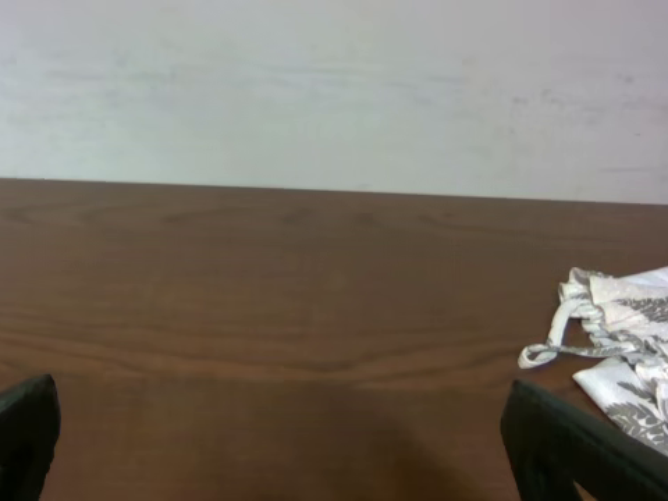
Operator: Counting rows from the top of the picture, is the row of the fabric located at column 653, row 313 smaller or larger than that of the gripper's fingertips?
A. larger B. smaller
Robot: B. smaller
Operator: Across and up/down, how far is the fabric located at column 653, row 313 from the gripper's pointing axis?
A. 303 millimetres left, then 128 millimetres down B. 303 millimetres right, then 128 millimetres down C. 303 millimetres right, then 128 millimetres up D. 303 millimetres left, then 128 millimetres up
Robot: B. 303 millimetres right, then 128 millimetres down
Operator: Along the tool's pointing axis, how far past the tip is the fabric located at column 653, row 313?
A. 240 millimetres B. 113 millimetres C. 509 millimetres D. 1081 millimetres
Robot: A. 240 millimetres
